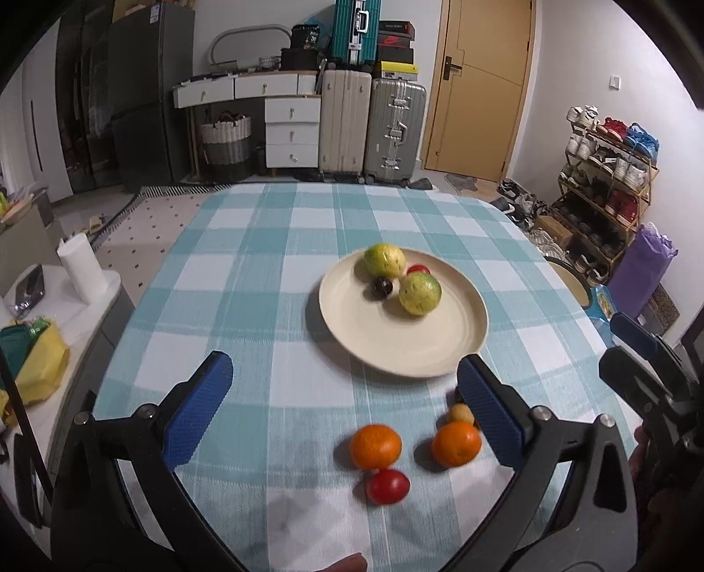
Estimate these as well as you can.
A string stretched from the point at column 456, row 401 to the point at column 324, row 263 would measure 27.0 cm.
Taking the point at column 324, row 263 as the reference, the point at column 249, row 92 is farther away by 104.7 cm.
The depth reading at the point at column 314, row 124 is 170.8 cm.
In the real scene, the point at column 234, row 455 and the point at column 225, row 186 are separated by 199.5 cm, point to point.
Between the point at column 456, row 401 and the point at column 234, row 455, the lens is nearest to the point at column 234, row 455.
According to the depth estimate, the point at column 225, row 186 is 181.6 cm from the camera.
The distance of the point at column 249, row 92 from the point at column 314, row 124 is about 53.7 cm.
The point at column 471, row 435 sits 18.7 cm from the camera.
